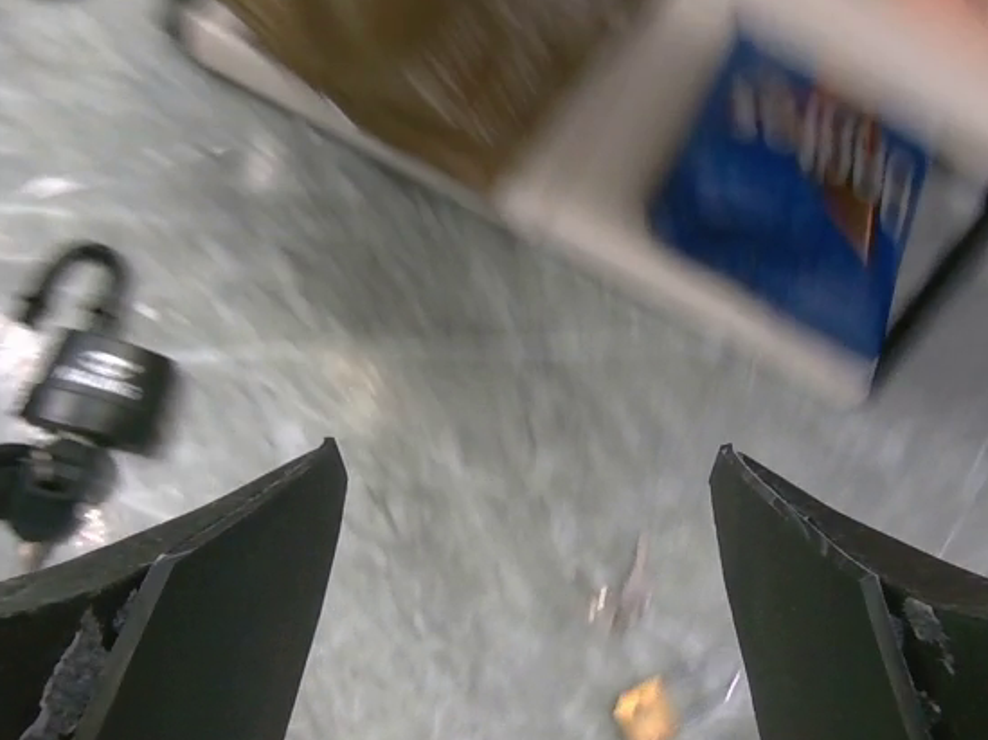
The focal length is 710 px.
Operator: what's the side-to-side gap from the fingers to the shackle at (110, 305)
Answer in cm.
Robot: left: 22.6
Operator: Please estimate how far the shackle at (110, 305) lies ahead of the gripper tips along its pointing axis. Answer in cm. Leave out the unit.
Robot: 18.4
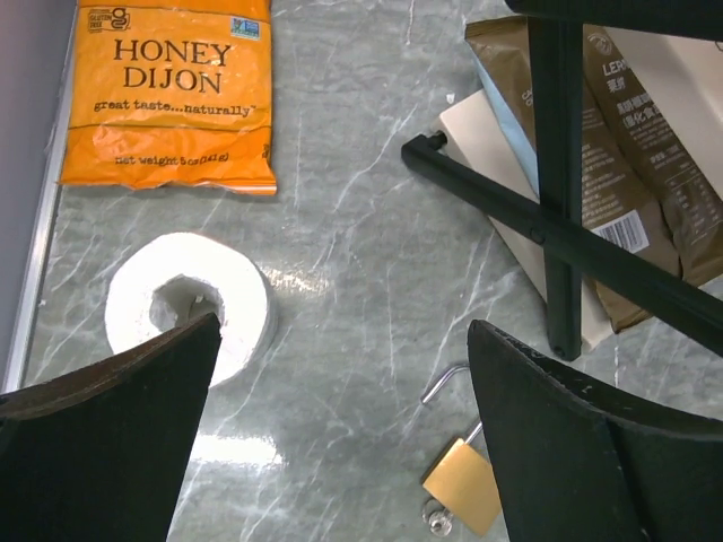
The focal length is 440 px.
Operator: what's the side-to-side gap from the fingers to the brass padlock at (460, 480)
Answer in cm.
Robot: right: 8.8
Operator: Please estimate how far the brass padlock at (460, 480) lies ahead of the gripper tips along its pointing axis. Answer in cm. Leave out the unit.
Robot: 1.8
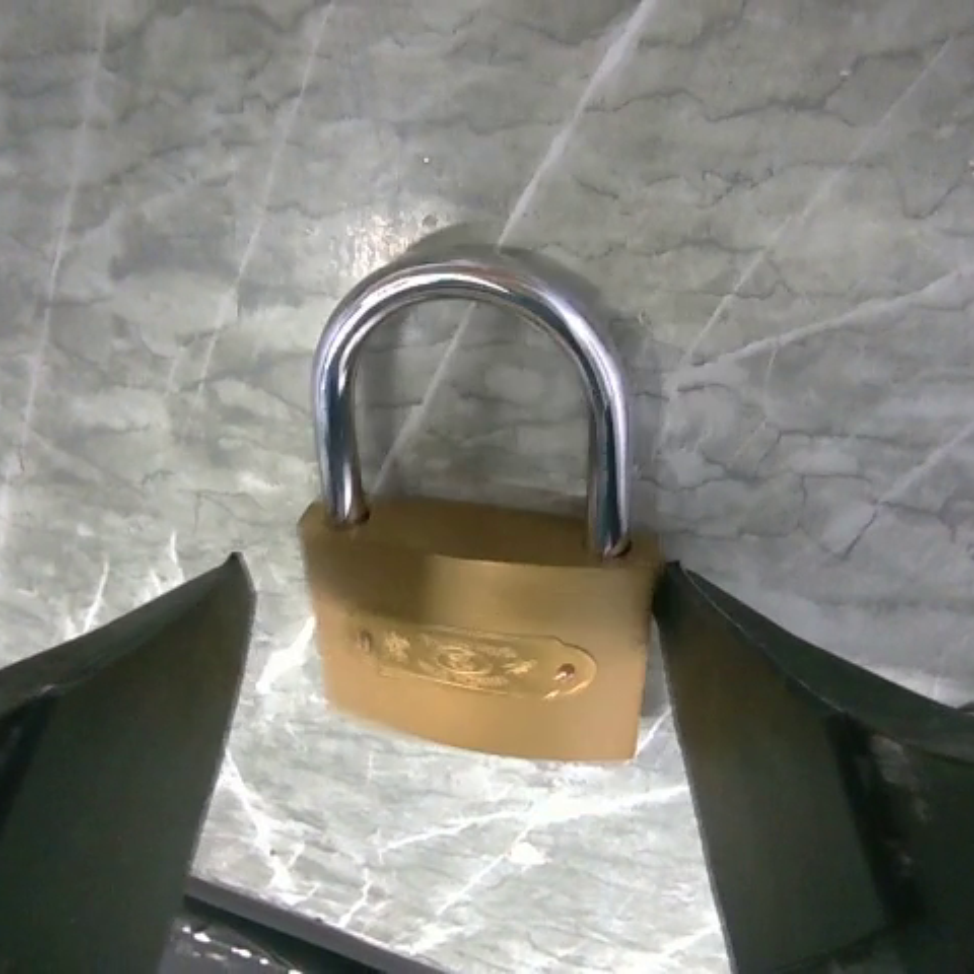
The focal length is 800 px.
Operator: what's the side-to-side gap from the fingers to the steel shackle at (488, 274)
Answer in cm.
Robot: right: 0.6
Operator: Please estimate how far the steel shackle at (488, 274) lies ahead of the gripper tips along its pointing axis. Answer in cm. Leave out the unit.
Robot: 2.3
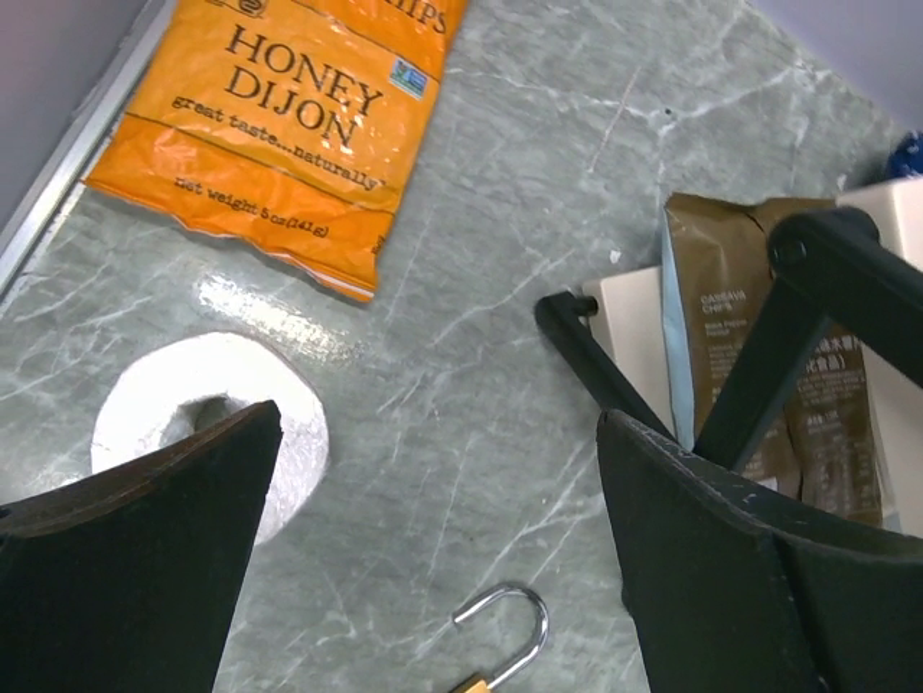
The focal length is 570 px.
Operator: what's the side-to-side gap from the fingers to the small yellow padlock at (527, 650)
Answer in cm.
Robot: right: 5.2
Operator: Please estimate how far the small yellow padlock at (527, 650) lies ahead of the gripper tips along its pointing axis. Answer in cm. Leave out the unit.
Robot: 0.6
